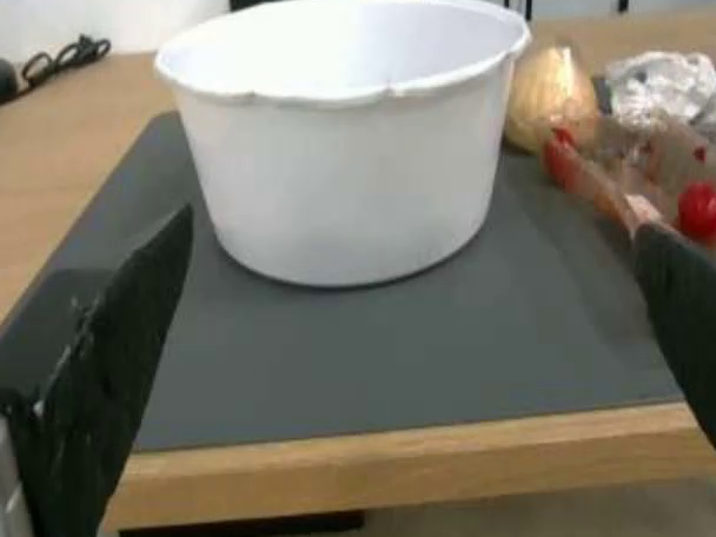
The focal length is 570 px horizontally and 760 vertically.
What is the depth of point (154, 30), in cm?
81.5
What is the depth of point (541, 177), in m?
0.414
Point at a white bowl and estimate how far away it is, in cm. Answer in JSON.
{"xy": [342, 114], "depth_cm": 26.8}
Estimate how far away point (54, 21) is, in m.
0.806
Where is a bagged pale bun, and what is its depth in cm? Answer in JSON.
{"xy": [554, 91], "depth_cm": 43.0}
